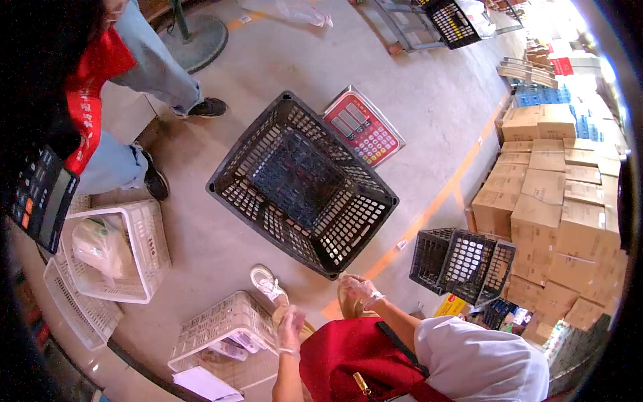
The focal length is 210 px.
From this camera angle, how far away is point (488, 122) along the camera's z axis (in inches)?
63.97

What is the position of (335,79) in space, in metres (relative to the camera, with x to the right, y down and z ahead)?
(0.081, -0.672, 0.970)

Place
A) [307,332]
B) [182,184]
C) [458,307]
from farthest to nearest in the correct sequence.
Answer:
[458,307], [182,184], [307,332]

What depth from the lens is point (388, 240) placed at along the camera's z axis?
1.155 m

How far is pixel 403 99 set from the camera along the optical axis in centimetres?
109.4

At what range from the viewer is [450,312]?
4.524 ft

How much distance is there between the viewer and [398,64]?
3.442 feet

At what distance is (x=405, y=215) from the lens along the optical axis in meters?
1.182

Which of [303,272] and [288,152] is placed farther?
[303,272]

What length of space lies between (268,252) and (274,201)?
294 millimetres

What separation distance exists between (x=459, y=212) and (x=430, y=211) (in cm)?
41.2

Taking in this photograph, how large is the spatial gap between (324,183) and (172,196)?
0.676 metres

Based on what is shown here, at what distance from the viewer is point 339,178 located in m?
0.864

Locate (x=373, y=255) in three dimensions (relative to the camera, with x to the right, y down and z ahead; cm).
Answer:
(30.7, 29.5, 114.2)

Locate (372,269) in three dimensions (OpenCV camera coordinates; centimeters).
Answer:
(30.7, 38.6, 115.3)

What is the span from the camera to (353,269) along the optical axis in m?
1.122

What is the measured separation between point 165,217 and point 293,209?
588 millimetres

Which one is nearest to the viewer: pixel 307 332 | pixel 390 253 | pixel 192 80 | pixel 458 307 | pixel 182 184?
pixel 192 80

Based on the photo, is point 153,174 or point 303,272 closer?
point 153,174

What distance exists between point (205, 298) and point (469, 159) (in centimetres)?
214.3

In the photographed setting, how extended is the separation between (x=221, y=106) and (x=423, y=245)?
1.366 metres

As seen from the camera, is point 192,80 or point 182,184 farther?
point 182,184

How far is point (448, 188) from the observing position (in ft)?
4.308
